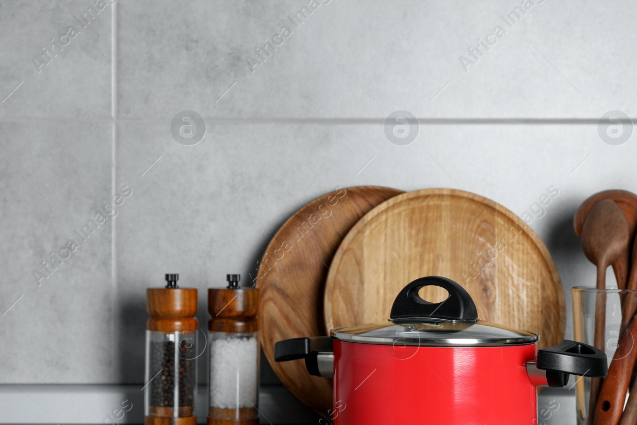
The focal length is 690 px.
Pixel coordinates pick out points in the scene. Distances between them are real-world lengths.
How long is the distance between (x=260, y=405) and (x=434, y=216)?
0.38 meters

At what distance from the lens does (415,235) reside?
3.34ft

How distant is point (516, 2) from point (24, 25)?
77cm

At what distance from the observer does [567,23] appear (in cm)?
111

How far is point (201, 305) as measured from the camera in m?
1.04

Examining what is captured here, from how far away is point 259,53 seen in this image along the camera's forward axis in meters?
1.09

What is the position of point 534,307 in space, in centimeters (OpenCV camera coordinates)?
(31, 14, 102)

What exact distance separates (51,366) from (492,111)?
788mm

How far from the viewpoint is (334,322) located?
3.27ft

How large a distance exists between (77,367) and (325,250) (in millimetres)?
423

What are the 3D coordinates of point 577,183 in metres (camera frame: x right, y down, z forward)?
(0.40, -0.04, 1.09)

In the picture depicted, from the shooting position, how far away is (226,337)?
939 mm

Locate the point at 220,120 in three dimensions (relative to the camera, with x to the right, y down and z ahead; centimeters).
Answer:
(-15, -14, 108)

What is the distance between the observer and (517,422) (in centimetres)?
74

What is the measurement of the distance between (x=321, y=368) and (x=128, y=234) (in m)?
0.41

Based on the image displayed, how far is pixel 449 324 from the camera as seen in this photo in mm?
753

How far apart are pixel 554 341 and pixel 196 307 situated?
0.52 metres

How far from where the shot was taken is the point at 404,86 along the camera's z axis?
3.58 feet
